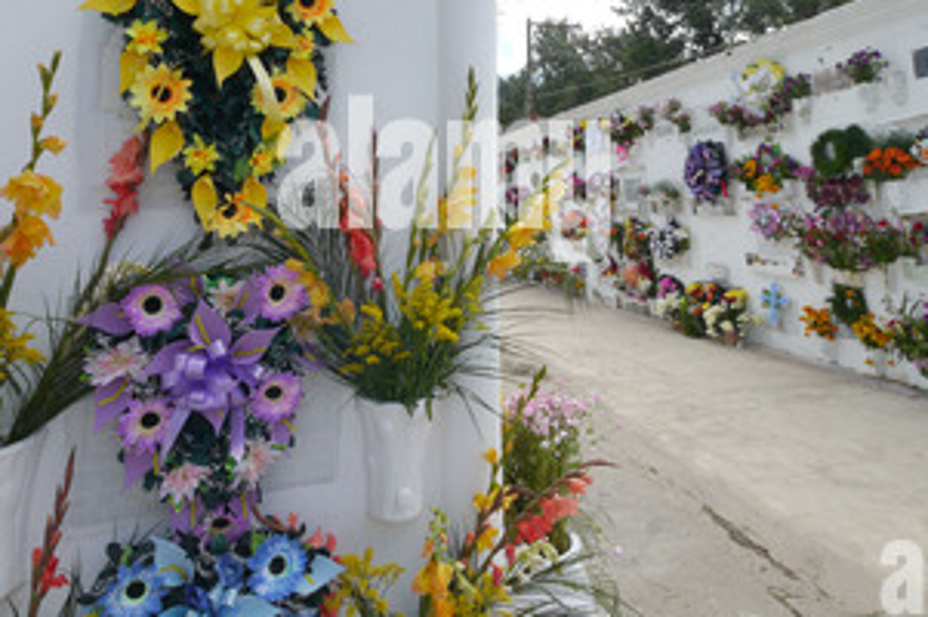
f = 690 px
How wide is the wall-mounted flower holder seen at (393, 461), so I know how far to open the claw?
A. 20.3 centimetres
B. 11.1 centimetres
B. 11.1 centimetres

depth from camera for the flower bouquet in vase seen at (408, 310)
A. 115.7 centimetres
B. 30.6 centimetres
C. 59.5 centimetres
A. 115.7 centimetres

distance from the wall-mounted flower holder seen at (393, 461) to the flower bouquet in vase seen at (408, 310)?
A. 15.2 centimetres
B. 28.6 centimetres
B. 28.6 centimetres

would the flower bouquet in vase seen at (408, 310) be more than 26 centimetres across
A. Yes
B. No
A. Yes

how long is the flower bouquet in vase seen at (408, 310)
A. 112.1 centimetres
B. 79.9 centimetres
B. 79.9 centimetres

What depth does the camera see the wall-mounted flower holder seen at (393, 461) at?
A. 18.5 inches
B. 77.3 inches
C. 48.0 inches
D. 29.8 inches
C. 48.0 inches

